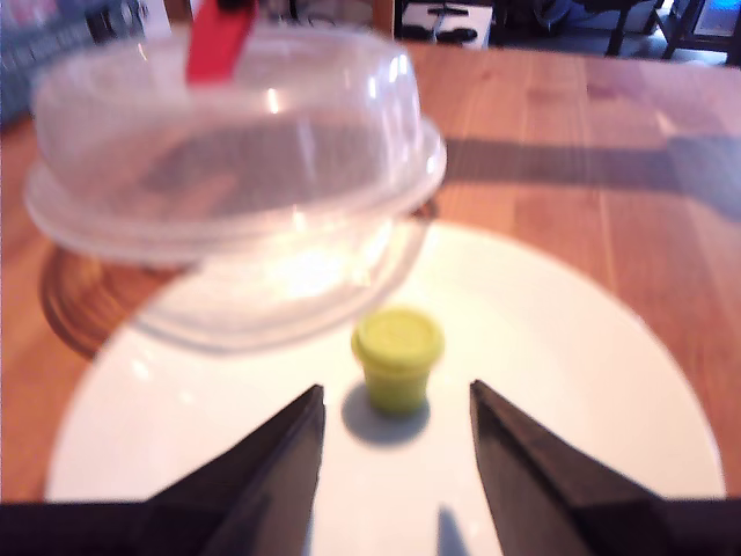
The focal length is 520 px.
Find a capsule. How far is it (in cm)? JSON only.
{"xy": [397, 358], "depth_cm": 16.5}
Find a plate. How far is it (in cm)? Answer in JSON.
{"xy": [557, 370], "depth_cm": 19.8}
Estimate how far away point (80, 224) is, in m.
0.194
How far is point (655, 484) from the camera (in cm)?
15.9
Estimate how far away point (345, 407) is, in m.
0.189
